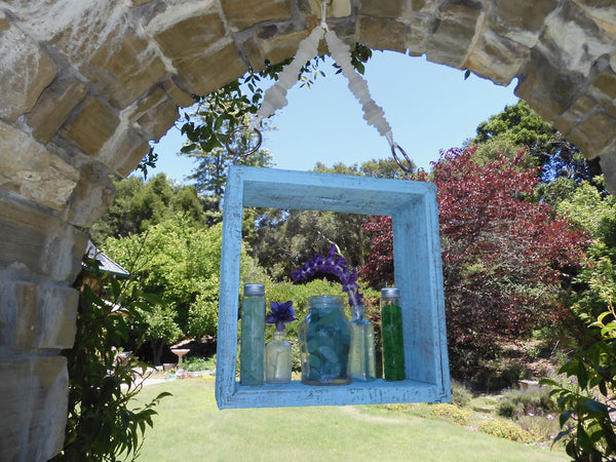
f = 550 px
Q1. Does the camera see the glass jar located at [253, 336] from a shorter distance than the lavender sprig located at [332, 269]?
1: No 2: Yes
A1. 2

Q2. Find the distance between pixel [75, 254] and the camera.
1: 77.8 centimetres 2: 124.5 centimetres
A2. 1

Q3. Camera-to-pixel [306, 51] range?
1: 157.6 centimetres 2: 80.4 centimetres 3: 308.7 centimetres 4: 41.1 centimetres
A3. 2

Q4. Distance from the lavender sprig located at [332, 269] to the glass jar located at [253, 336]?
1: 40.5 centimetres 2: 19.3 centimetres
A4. 2

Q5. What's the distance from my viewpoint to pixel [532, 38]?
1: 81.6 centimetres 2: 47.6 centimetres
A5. 1

